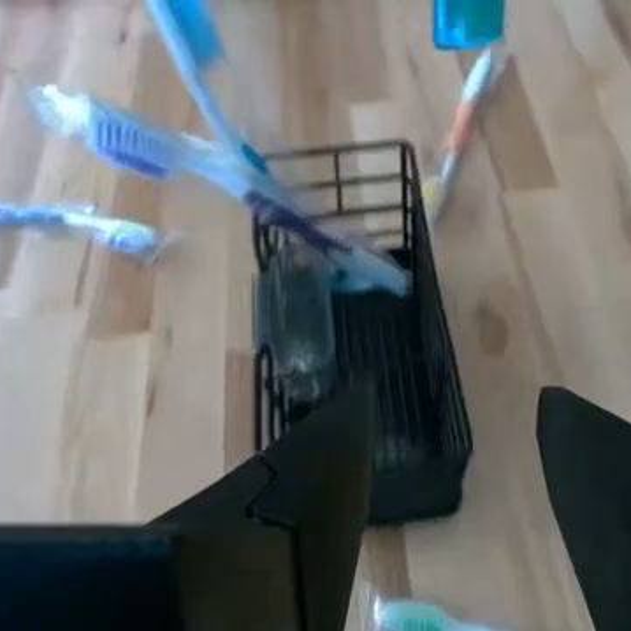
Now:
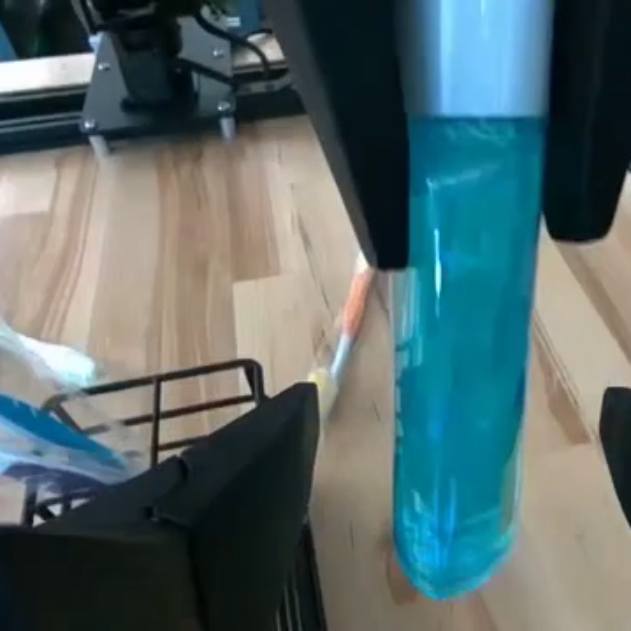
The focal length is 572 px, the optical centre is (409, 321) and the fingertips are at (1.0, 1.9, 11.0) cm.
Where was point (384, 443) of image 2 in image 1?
[480, 244]
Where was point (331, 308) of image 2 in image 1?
[439, 131]
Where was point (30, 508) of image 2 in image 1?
[257, 222]
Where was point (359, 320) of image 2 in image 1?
[464, 141]
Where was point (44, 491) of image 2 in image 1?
[264, 215]
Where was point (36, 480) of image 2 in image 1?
[260, 206]
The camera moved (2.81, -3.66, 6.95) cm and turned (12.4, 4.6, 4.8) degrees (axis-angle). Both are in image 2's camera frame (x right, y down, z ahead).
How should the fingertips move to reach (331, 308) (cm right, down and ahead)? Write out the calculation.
Match in image 1: (439, 131)
Lens distortion: small
Corrected for the turn = (439, 131) rotated by (-12.4, -4.6, -4.8) degrees = (382, 261)
Shift in x = 382 - 331 = 51 px
Pixels from centre = 382 - 409 = -27 px
Depth = (focal length · move right - pixels from centre · move ahead) / shift = (572 · 2.81 - (-27) · 6.95) / 51 = (1607.32 - (-187.65)) / 51 = 1794.97 / 51 = 35.2 cm
Right of the camera = (x - centre x) · depth / focal length = (331 - 409) · 35.2 / 572 = -4.8 cm
Down from the camera = (y - centre y) · depth / focal length = (308 - 321) · 35.2 / 572 = -0.8 cm
From the fingertips = (right, down, depth) - fingertips = (-4.8, -0.8, 35.2) - (1.0, 1.9, 11.0) = (-5.8, -2.7, 24.2) cm
Would closing now pinch that exact spot? no
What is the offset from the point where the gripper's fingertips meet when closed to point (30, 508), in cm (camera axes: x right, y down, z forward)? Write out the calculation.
Match in image 1: (257, 222)
Lens distortion: small
Corrected for the turn = (257, 222) rotated by (-12.4, -4.6, -4.8) degrees = (206, 361)
Shift in x = 206 - 30 = 176 px
Pixels from centre = 206 - 409 = -203 px
Depth = (focal length · move right - pixels from centre · move ahead) / shift = (572 · 2.81 - (-203) · 6.95) / 176 = (1607.32 - (-1410.85)) / 176 = 3018.17 / 176 = 17.1 cm
Right of the camera ≈ -11.5 cm
Down from the camera ≈ 5.7 cm
From the fingertips = (right, down, depth) - fingertips = (-11.5, 5.7, 17.1) - (1.0, 1.9, 11.0) = (-12.5, 3.8, 6.1) cm
Would closing now pinch that exact spot? no
